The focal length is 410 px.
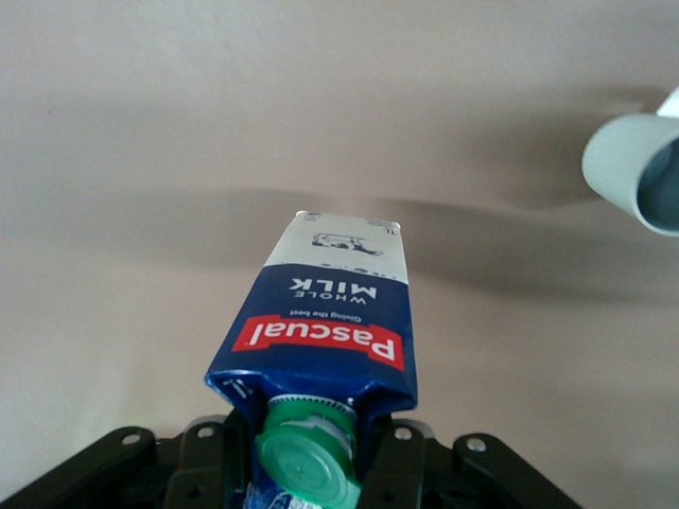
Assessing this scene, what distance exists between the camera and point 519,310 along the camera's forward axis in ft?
1.485

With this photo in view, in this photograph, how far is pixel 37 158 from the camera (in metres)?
0.440

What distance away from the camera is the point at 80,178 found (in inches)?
17.50

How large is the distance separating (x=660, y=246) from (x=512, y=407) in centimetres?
24.6

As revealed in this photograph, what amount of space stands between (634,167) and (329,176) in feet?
0.840

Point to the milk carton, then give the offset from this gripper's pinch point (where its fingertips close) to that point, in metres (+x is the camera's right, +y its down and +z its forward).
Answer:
[329, 318], offset (0.006, -0.042, -0.024)

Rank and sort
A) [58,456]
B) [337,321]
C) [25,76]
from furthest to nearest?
1. [58,456]
2. [25,76]
3. [337,321]

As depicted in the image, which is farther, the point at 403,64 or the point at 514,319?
the point at 514,319

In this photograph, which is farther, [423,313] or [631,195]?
[423,313]

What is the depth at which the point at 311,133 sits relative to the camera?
399mm

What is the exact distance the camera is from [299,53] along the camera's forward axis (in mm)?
372

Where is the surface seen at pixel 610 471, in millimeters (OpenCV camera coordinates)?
(351, 278, 534)

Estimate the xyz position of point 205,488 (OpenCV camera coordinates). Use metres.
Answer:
(-0.029, 0.048, 0.085)

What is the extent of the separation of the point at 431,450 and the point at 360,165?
326 millimetres

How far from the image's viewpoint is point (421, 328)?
0.476 metres

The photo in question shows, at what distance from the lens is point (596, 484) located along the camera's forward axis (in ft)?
1.794

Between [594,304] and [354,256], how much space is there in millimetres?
370

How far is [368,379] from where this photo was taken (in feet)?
0.378
